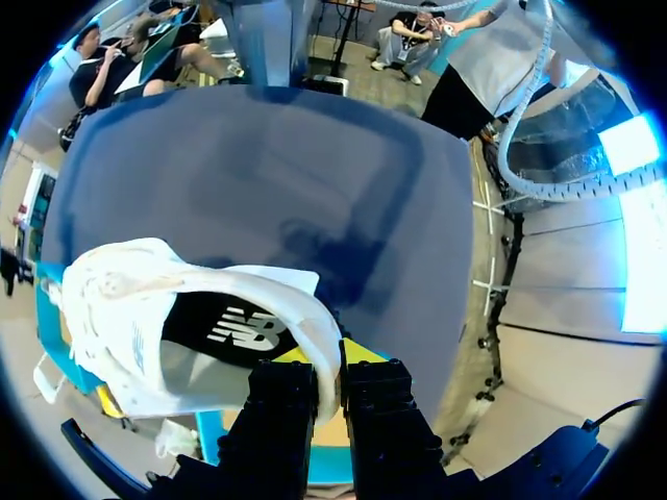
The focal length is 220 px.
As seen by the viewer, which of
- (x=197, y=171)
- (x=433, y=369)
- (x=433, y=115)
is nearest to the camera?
(x=197, y=171)

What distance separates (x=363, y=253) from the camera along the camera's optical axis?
47.3cm

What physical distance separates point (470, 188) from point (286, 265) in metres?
0.56

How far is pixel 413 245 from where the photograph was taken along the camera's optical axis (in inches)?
19.44

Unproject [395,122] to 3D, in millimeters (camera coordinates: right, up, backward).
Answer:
(180, 372, -520)

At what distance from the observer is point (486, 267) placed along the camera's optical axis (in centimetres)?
143.1

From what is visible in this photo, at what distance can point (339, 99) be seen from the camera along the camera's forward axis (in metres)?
0.50

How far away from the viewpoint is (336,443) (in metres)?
0.41

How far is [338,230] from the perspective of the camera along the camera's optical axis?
1.537ft

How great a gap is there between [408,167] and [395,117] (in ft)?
0.56

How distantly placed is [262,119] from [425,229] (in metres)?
0.50

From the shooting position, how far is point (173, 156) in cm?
41.9

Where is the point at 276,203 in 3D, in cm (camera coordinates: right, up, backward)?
(-11.7, 11.0, -45.3)

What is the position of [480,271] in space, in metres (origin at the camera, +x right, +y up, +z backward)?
(1.155, -0.127, -1.419)

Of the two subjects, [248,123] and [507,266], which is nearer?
[248,123]

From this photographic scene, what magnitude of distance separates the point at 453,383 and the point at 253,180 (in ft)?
6.11

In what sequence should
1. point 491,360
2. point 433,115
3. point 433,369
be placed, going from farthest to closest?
point 491,360, point 433,115, point 433,369

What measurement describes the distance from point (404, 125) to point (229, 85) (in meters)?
0.53

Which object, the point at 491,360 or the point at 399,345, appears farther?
the point at 491,360

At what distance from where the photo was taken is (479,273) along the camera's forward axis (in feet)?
4.64

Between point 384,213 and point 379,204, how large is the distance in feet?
0.07

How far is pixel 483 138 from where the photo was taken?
1.52 m

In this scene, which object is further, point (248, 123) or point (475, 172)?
point (475, 172)
